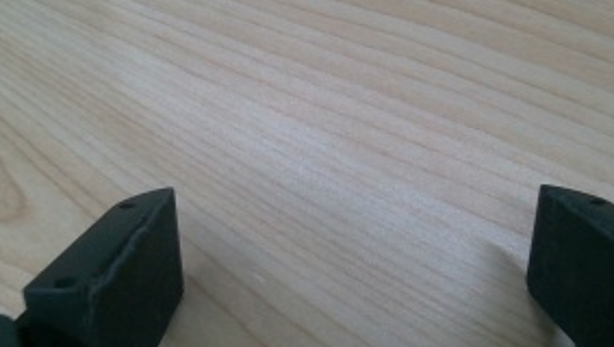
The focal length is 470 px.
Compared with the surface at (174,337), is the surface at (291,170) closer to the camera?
no
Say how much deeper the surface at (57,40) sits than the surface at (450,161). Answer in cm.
The gap is 2.3 cm.
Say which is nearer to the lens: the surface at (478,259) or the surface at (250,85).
The surface at (478,259), I think.
